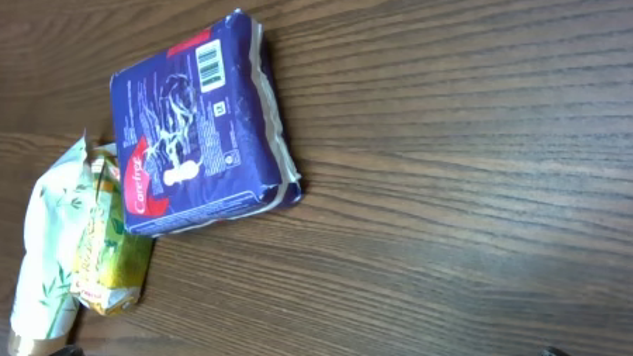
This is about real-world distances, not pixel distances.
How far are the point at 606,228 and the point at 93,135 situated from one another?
1.378 ft

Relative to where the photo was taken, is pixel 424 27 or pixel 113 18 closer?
pixel 424 27

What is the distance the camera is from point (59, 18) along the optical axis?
0.478 metres

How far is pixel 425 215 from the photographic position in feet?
0.933

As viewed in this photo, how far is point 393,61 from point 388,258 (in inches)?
5.07

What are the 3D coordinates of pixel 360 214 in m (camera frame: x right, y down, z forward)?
(0.029, 0.025, 0.303)

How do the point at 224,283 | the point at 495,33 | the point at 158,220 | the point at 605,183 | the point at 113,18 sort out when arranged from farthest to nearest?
the point at 113,18
the point at 224,283
the point at 158,220
the point at 495,33
the point at 605,183

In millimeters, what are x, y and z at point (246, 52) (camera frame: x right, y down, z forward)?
(-46, -81, 303)

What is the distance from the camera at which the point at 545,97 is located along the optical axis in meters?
0.261

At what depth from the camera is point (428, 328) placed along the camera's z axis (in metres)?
0.275

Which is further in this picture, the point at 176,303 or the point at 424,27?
the point at 176,303

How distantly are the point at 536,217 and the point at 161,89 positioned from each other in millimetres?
253

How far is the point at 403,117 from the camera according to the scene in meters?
0.298

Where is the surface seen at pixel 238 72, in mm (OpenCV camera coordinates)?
(-50, -66, 293)

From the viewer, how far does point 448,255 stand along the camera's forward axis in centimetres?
27.5

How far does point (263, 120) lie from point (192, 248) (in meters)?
0.134

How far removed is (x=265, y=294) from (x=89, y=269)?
0.148 meters

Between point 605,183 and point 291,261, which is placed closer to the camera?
point 605,183

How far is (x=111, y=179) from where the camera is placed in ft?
1.152

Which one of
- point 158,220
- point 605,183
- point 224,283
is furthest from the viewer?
point 224,283

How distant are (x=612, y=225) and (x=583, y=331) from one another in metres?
0.058

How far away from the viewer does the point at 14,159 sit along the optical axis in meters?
0.492

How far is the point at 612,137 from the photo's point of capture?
0.244 metres
